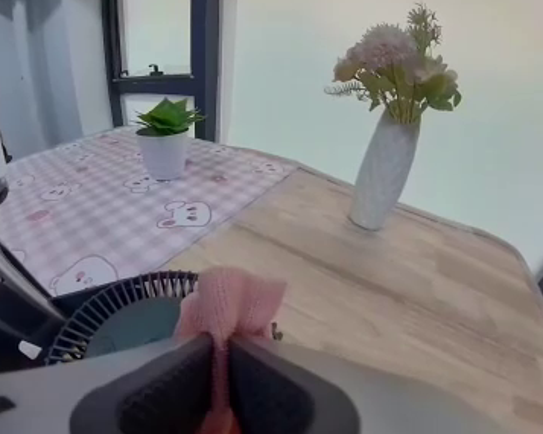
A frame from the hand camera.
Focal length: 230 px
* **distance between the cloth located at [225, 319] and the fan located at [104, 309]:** 9 cm
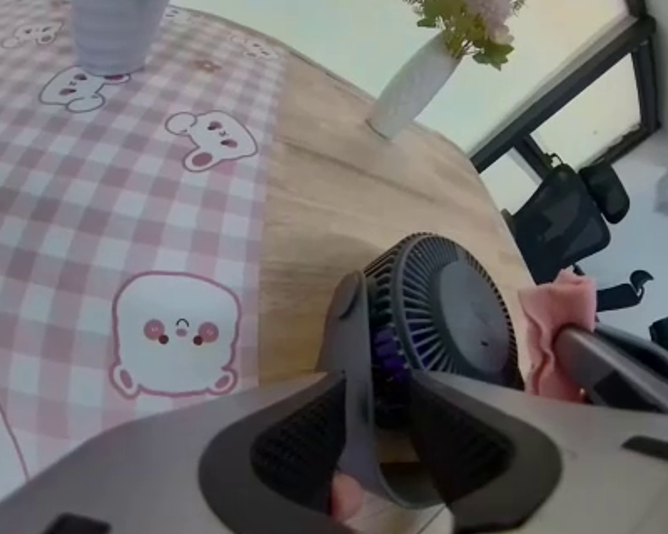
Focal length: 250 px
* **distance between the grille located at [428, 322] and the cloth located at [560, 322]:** 9 cm
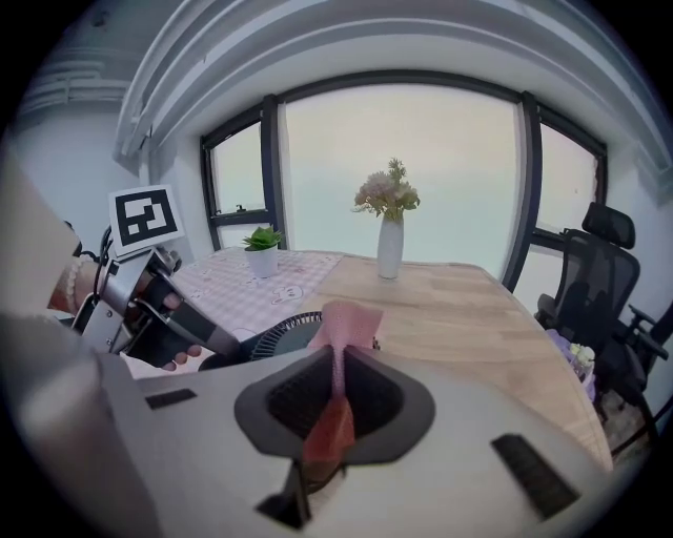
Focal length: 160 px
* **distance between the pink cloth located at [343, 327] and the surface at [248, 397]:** 7 cm
